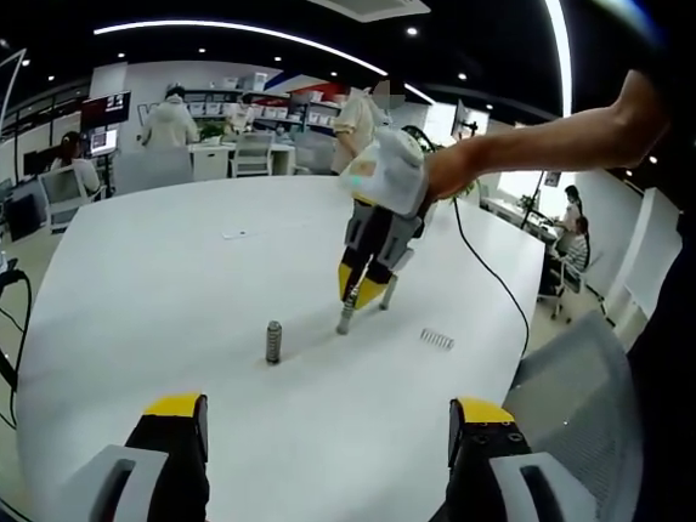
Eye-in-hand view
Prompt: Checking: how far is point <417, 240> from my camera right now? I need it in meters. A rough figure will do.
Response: Roughly 0.74 m.

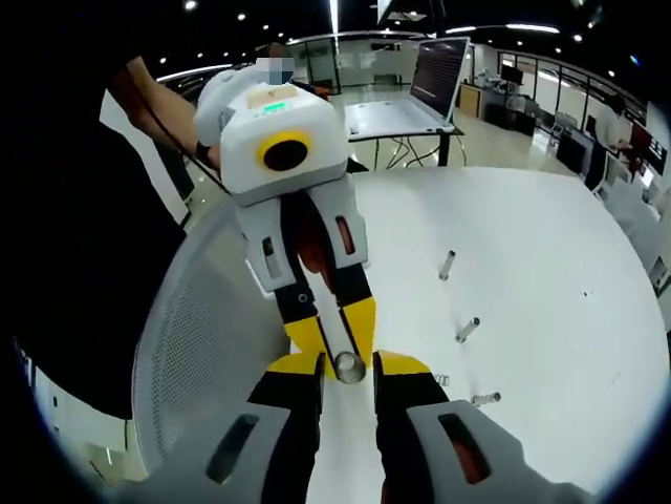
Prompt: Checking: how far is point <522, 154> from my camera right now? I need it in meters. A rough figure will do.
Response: Roughly 2.28 m.

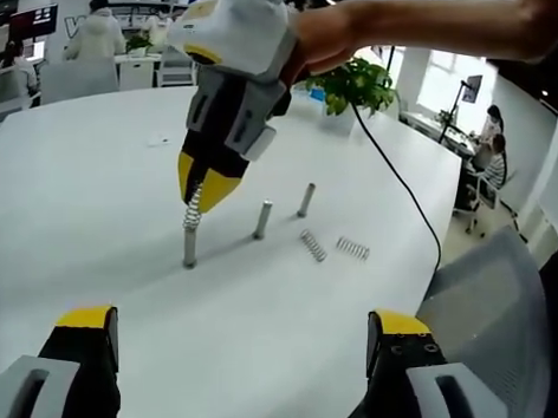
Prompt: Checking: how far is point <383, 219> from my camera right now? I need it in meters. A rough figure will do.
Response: Roughly 0.47 m.

